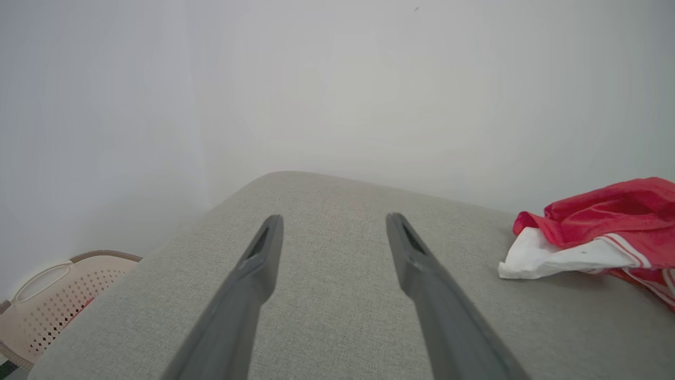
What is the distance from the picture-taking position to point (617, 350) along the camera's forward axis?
0.229 metres

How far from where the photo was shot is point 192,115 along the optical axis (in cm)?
76.0

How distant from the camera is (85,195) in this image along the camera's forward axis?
1.786 ft

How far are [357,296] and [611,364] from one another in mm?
240

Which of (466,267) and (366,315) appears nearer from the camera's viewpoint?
(366,315)

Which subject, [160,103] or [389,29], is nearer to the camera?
[389,29]

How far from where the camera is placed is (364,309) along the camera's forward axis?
26.2cm

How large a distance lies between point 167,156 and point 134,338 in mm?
614

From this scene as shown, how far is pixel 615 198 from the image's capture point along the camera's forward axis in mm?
288

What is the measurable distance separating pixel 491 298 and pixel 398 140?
1.390ft

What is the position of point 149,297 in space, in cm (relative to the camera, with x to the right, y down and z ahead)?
(-19.1, 11.8, 25.9)

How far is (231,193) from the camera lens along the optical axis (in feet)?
2.807

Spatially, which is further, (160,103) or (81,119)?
(160,103)

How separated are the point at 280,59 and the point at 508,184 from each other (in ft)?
2.040

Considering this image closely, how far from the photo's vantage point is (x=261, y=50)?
2.048ft

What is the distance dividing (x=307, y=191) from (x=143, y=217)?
0.528 meters

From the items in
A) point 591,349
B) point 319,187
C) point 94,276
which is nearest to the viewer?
point 591,349

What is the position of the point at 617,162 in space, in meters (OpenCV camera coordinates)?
(0.617, -0.042, 0.545)

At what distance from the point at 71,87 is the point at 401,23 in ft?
2.165

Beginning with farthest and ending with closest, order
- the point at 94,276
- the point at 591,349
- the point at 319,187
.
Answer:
the point at 94,276, the point at 319,187, the point at 591,349

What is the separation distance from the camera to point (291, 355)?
0.740ft

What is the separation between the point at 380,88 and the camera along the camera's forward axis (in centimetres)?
59.3

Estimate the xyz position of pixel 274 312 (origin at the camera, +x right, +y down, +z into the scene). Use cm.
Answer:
(-6.2, 13.0, 25.6)
